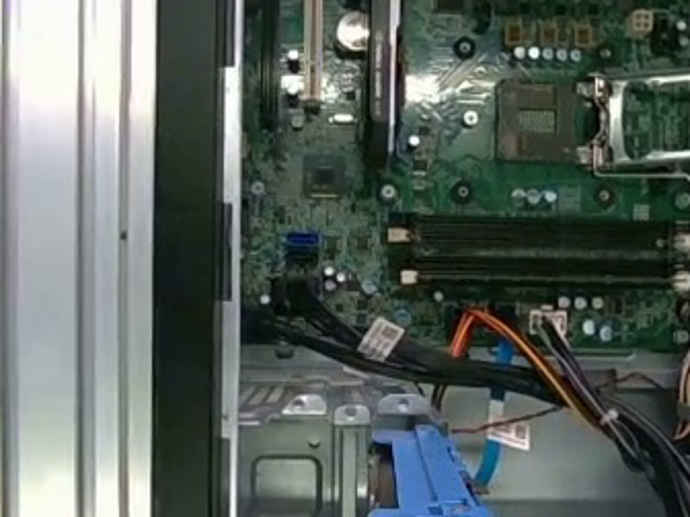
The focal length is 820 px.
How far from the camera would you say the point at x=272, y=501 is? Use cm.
42.3 centimetres.
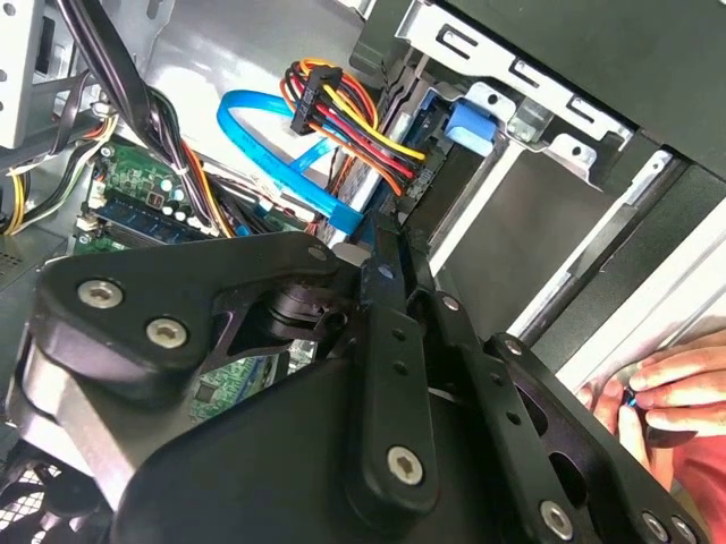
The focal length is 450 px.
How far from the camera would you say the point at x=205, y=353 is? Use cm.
7.1 centimetres.
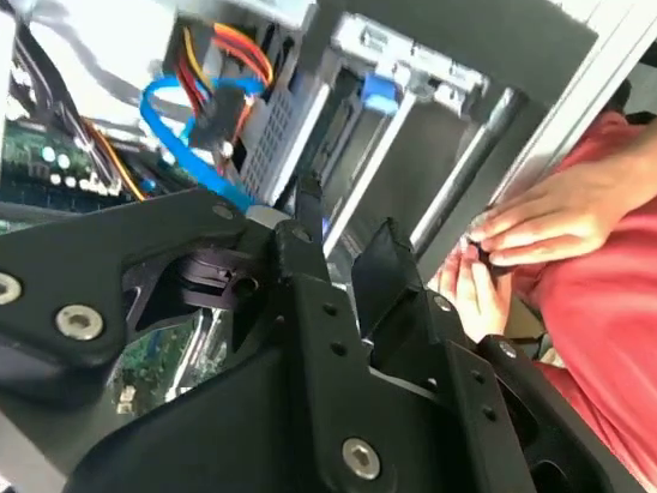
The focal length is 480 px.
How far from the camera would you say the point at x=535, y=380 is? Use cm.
11.1 centimetres.
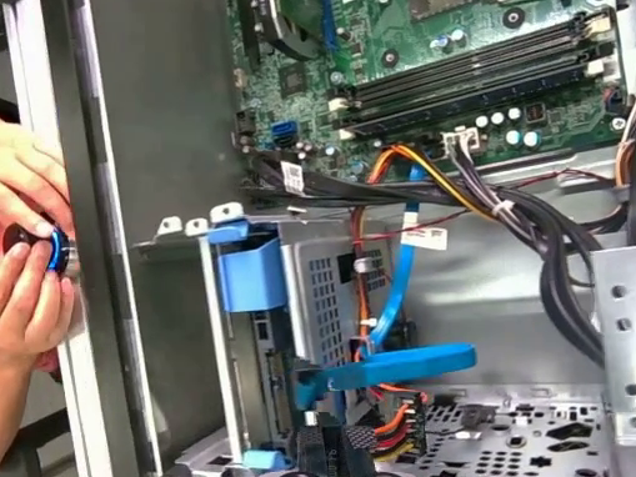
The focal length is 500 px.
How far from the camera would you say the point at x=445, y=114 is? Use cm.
30.1 centimetres.
